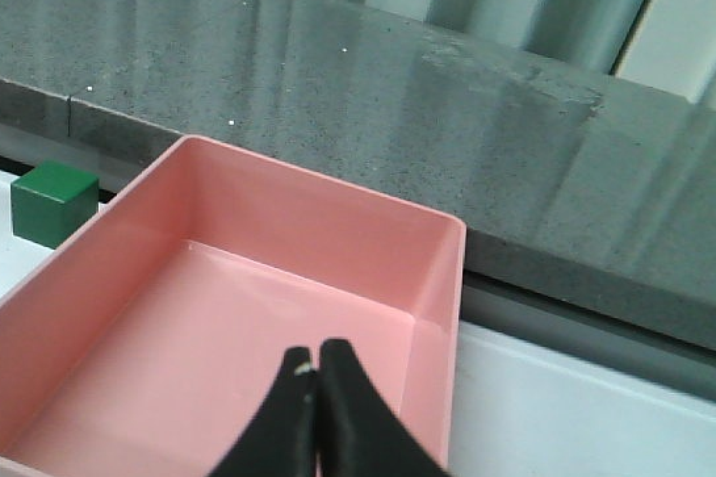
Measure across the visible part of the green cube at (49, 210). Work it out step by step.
Real span ≈ 6.5 cm
Endpoints: (39, 242), (64, 166)
Apparent span = sqrt((64 - 39)^2 + (242 - 166)^2) = 80 px
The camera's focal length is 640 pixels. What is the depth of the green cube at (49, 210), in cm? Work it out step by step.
Distance from the camera = focal length * real span / apparent span = 640 * 6.5 / 80 = 52.0 cm
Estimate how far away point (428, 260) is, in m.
0.520
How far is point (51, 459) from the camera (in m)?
0.366
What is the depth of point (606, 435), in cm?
48.2
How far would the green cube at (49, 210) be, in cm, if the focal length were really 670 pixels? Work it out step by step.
Distance from the camera = focal length * real span / apparent span = 670 * 6.5 / 80 = 54.4 cm
